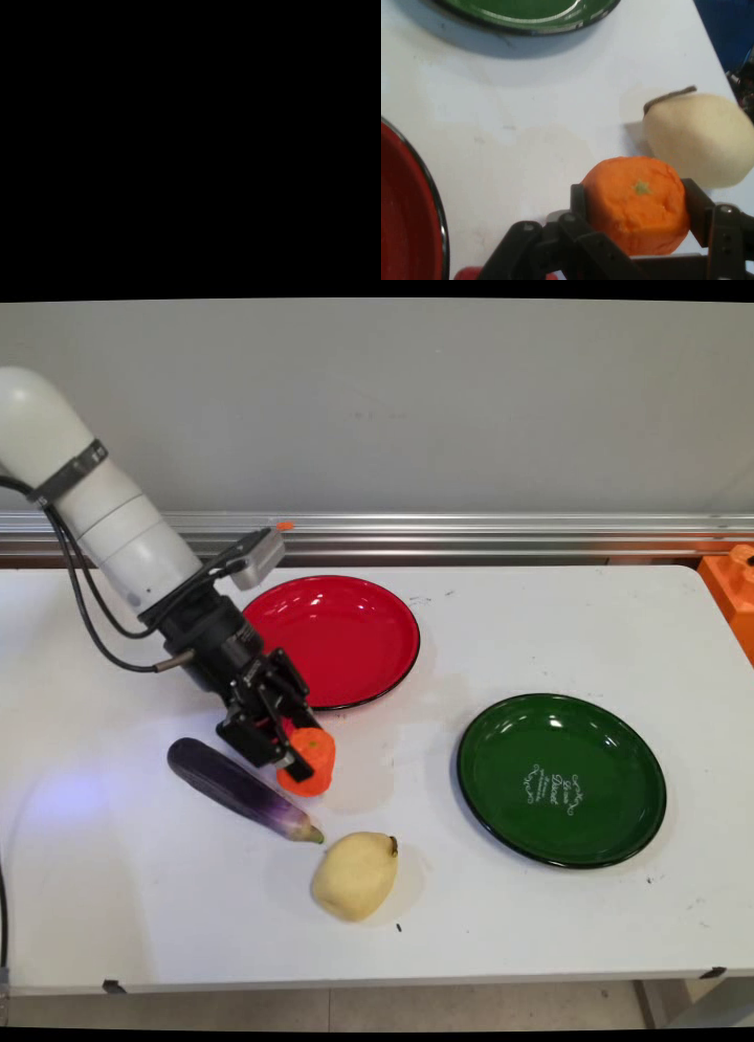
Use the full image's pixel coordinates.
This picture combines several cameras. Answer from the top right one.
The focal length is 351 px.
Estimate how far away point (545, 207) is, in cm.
26.4
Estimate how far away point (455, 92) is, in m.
0.28
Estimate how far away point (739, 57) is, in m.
1.06
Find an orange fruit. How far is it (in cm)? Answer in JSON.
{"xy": [637, 201], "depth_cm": 15.8}
